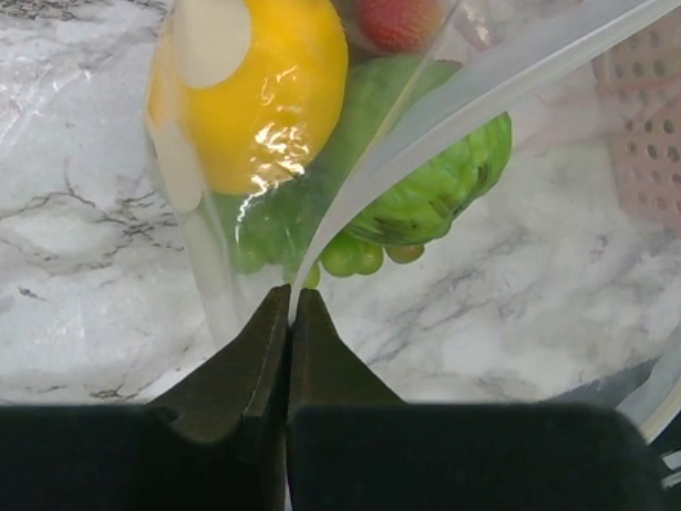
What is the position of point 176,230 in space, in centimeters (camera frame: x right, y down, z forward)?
(-8.5, -1.3, 31.0)

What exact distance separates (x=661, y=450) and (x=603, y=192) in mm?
200

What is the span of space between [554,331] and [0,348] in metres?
0.319

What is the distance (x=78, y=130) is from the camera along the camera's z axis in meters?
0.287

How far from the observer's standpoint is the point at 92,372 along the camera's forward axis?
318 mm

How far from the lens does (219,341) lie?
0.324 metres

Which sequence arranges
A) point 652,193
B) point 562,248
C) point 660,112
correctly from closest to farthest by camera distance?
point 660,112 < point 652,193 < point 562,248

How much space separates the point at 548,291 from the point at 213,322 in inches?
8.03

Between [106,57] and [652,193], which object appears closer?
[106,57]

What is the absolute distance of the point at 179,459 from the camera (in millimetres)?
43

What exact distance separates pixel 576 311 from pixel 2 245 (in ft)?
1.089

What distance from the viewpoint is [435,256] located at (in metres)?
0.350

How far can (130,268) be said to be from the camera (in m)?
0.309

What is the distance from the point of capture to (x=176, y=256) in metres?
0.313

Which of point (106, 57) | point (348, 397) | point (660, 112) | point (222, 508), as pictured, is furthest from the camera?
point (660, 112)

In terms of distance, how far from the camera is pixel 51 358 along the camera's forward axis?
311mm

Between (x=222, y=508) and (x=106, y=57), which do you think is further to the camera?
(x=106, y=57)

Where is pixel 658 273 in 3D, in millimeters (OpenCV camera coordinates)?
(206, 11, 392)

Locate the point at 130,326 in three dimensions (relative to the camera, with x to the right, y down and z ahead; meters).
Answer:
(-0.111, 0.038, 0.317)

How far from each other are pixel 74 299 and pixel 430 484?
1.016ft

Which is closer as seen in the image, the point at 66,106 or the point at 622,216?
the point at 66,106

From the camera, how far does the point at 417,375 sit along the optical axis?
367 mm

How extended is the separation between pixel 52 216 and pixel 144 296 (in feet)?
0.200
